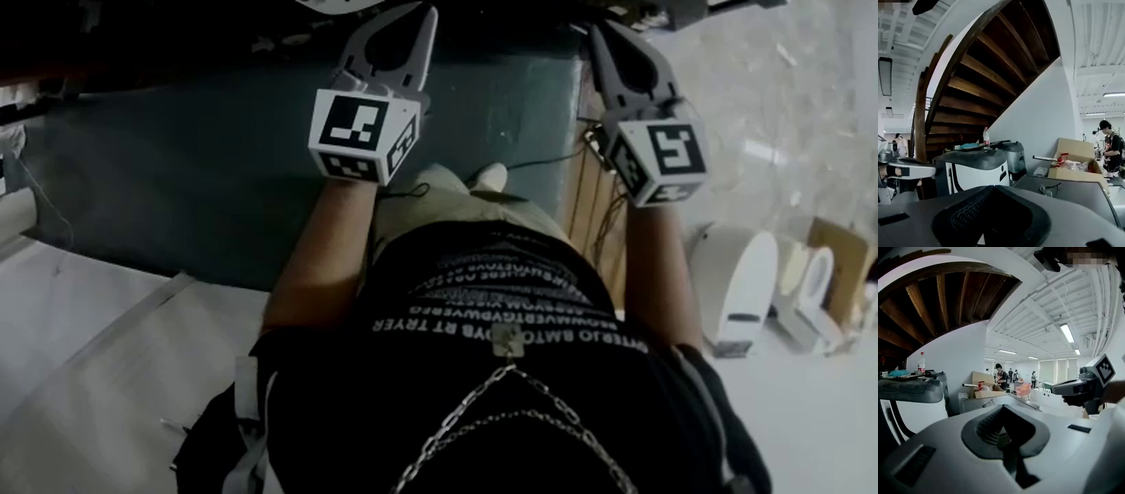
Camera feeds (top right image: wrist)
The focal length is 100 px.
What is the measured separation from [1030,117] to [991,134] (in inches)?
34.97

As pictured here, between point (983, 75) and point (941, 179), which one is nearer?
point (941, 179)

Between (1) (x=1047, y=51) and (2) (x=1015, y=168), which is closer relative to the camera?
(2) (x=1015, y=168)

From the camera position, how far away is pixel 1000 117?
196.9 cm

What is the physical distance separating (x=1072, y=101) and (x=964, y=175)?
1.79 meters

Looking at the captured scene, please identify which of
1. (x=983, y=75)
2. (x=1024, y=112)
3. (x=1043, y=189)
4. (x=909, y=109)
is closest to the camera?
(x=1043, y=189)

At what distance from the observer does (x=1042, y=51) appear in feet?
4.09

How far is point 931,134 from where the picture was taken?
4.614 ft

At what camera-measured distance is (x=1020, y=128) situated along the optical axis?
177.1 cm

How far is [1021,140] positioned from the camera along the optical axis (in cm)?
174.7

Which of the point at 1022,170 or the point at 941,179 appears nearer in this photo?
the point at 941,179

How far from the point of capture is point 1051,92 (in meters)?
1.55

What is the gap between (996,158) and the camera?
2.381 feet

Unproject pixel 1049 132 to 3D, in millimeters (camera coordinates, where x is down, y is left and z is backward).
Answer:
(137, -808, -1530)

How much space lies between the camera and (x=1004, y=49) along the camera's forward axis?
1.06 meters

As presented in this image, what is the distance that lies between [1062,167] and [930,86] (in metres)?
2.04

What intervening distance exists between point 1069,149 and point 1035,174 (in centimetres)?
64.8

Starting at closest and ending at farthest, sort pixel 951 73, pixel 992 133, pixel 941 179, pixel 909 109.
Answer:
pixel 941 179 < pixel 951 73 < pixel 992 133 < pixel 909 109

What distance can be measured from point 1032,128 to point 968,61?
1.38m

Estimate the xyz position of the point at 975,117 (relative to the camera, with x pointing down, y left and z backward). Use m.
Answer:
(-0.125, 0.486, -1.757)

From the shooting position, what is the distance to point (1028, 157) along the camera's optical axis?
1.65m

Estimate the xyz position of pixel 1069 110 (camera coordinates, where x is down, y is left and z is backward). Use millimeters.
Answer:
(-232, -1103, -1411)

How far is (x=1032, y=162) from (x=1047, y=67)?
1.70m
